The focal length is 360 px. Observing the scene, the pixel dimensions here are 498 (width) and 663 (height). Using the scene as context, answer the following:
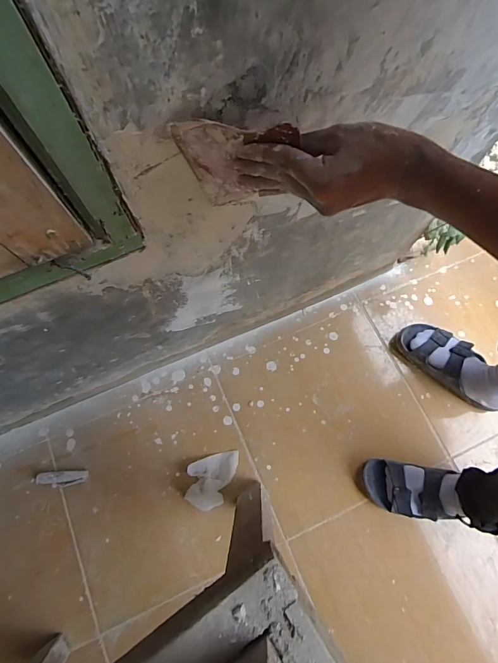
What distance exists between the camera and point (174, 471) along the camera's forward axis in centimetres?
78.3

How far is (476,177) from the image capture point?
0.268m

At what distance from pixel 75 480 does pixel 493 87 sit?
0.960 m

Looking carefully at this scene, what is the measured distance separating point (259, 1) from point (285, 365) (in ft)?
2.274

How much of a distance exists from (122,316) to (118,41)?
1.251ft

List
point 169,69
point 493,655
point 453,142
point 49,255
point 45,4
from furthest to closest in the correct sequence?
point 493,655
point 453,142
point 49,255
point 169,69
point 45,4

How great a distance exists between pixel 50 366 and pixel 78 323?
14.3cm

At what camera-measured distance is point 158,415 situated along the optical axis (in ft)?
2.707

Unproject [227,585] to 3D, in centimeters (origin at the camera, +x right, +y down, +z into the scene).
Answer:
(-1.9, 23.1, 32.8)

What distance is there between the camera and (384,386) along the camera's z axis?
2.767 feet

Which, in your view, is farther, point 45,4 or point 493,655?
point 493,655

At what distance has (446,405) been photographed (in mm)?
813

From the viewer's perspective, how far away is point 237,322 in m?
0.797

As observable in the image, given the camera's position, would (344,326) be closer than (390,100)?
No

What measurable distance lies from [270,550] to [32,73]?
408 millimetres

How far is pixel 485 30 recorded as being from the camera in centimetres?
34.2

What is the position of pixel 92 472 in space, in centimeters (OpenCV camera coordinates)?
(-33.8, 30.5, 78.0)

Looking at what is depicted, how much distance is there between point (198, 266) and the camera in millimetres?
515

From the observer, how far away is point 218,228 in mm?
452

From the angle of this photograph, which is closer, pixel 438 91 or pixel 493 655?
pixel 438 91

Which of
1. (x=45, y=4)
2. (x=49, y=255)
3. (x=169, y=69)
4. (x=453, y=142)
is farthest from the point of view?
(x=453, y=142)

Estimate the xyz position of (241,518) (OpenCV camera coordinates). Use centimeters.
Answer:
(-1.3, 30.5, 58.8)

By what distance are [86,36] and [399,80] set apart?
0.288m
